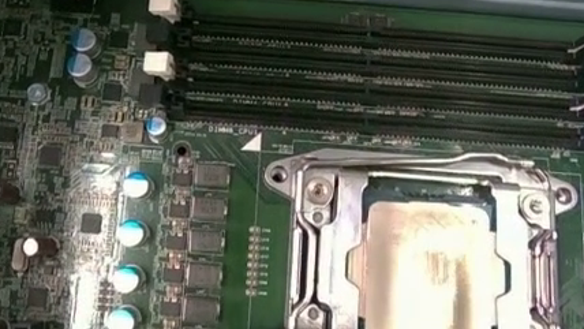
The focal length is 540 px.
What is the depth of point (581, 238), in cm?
17.5
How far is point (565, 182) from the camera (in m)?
0.178
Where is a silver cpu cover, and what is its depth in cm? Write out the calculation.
Position in the image: (423, 285)
Edges: (289, 273), (558, 279)
Apparent span = sqrt((558 - 289)**2 + (279 - 273)**2) = 269 px
Actual span ~ 8.4 cm
Depth = focal length * actual span / apparent span = 540 * 8.4 / 269 = 16.9 cm
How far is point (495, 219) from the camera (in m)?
0.169
